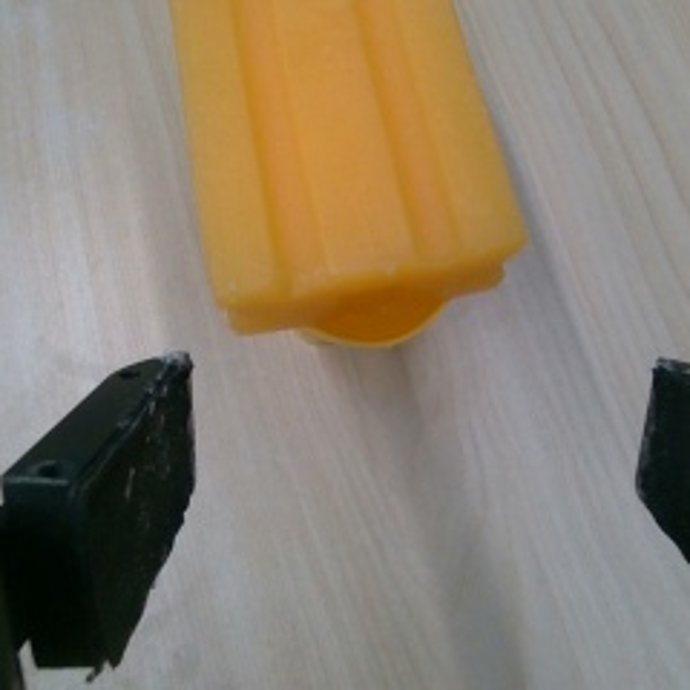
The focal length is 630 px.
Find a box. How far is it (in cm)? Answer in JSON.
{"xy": [346, 159], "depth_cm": 14.3}
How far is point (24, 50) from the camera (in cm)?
25.2
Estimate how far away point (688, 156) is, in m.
0.243
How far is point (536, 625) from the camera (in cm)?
20.1
